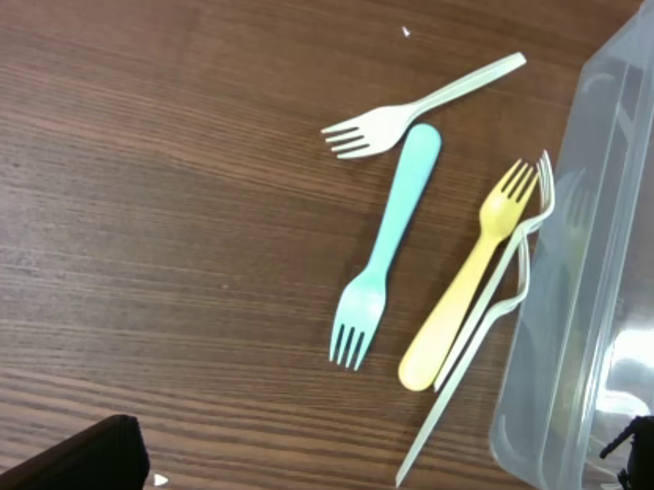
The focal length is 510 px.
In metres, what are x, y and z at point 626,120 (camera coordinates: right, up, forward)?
(0.168, 0.071, 0.270)

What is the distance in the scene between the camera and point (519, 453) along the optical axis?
0.279 metres

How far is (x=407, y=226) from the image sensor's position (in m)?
0.308

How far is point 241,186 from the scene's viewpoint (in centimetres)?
30.0

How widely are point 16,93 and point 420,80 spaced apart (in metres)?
0.231

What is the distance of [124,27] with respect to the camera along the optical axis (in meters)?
0.312

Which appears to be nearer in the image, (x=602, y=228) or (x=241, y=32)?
(x=602, y=228)

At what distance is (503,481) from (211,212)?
0.748ft

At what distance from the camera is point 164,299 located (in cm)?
28.1

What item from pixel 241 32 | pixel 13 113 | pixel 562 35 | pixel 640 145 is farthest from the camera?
pixel 562 35

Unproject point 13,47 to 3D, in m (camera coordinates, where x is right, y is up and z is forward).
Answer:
(-0.169, 0.107, 0.301)

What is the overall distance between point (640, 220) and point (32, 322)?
37.3 centimetres

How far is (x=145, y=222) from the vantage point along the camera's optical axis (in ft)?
0.948

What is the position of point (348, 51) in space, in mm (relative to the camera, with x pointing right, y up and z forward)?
(14, 124, 329)

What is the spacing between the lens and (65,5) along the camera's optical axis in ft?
1.016

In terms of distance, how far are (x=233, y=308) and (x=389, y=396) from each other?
10.0cm

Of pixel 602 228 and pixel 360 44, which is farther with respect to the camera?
pixel 360 44

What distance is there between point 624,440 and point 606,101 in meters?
0.216

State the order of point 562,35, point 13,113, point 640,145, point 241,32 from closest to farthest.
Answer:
point 640,145 < point 13,113 < point 241,32 < point 562,35

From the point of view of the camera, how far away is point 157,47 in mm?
312

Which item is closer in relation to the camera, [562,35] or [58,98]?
[58,98]

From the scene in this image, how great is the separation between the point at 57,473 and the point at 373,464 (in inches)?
8.95

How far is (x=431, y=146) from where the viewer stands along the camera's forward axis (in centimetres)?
31.5
